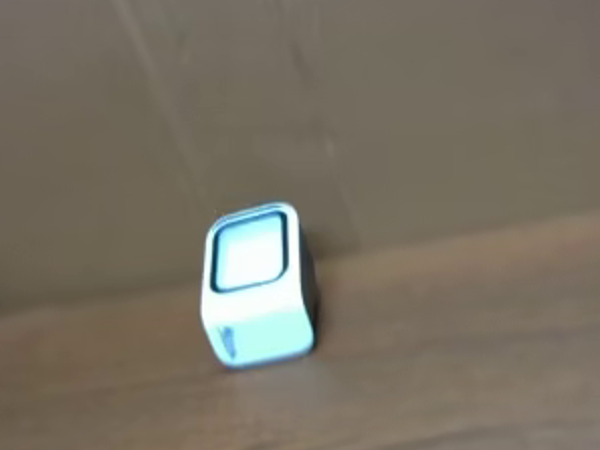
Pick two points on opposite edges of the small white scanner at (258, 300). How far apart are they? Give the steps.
Real size ≈ 14.2 cm
Edges: (246, 211), (267, 362)
Apparent size = √((267 − 246)² + (362 − 211)²) = 152 px
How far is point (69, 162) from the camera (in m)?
0.685
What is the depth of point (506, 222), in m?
0.629
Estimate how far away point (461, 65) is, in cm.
55.5
